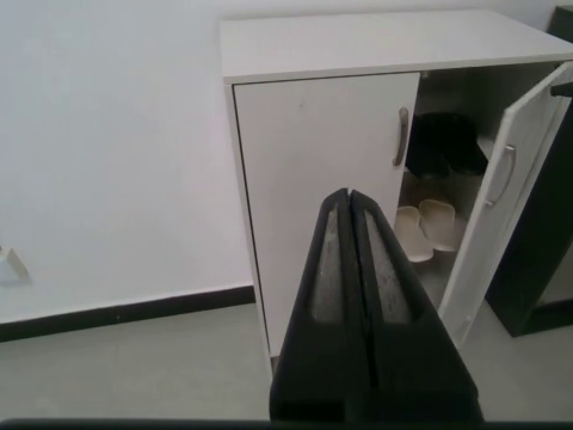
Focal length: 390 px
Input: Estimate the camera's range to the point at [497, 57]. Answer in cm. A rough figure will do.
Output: 48 centimeters
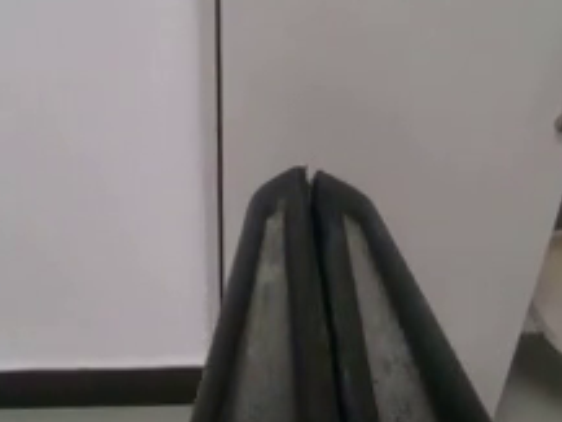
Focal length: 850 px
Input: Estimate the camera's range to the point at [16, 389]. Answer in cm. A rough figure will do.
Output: 105 centimeters
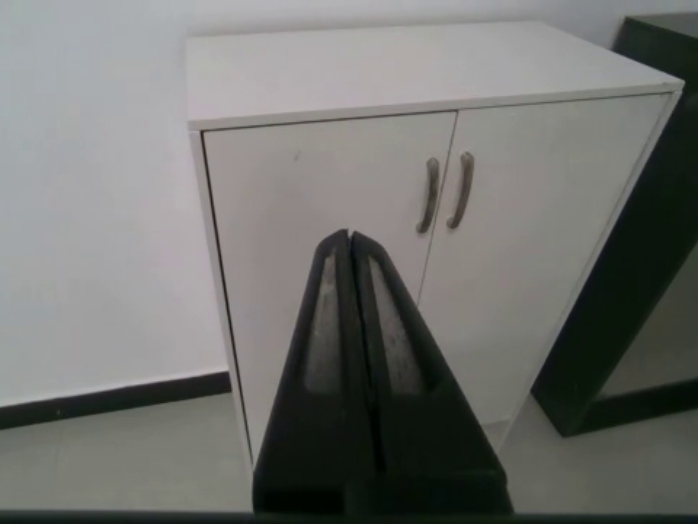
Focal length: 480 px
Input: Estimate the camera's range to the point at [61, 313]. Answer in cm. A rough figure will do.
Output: 80 centimeters
